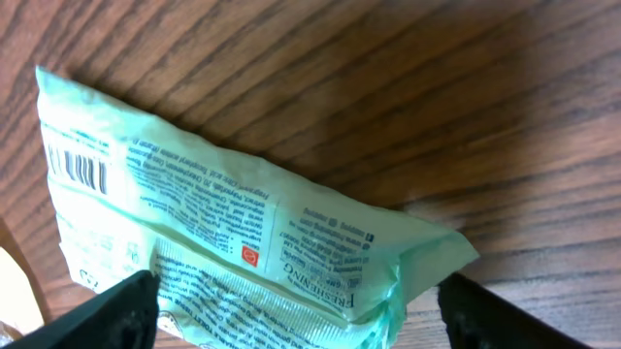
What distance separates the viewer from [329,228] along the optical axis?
0.07 meters

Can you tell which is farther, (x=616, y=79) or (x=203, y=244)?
(x=203, y=244)

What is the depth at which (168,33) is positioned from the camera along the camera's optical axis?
0.291 feet

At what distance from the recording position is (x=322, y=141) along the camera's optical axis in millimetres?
89

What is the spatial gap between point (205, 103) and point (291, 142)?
0.03 metres

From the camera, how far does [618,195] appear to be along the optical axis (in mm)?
74

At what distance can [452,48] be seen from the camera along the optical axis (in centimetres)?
7.1

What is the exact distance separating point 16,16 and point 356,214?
0.12 meters

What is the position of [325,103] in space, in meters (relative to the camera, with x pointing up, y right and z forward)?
(0.019, 0.005, 0.084)

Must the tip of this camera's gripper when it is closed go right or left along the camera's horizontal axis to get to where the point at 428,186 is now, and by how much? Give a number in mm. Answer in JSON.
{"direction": "right", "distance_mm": 33}

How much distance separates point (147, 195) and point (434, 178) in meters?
0.08

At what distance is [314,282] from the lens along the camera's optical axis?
3.10 inches

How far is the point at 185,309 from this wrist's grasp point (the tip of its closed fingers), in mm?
38

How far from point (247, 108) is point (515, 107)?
0.225 ft

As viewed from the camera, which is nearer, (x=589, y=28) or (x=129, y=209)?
(x=589, y=28)

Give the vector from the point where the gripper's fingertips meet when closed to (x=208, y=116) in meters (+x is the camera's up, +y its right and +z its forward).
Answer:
(0.052, -0.030, 0.001)

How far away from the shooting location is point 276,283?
84 millimetres

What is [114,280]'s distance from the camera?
10.4 cm

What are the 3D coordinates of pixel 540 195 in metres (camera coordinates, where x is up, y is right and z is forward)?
(-0.006, 0.059, 0.079)

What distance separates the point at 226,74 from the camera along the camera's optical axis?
3.50 inches

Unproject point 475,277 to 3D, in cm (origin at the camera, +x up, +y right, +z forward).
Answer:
(-3.1, 5.0, 9.3)

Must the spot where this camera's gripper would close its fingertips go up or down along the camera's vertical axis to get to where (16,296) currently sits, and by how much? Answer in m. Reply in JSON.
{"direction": "down", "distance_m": 0.028}

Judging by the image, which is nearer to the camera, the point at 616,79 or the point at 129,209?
the point at 616,79

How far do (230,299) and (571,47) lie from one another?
0.335 ft
